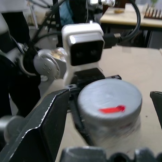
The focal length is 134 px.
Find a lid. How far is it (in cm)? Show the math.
Location: (110, 101)
Edges: (78, 102), (141, 102)
Size in the image = 141 - 78 = 63 px
True size ≈ 4.9 cm
Depth = focal length · true size / size in the image = 134 · 4.9 / 63 = 10.4 cm
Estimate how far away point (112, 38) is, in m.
0.172
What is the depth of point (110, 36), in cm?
17.1
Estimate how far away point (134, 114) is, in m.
0.094
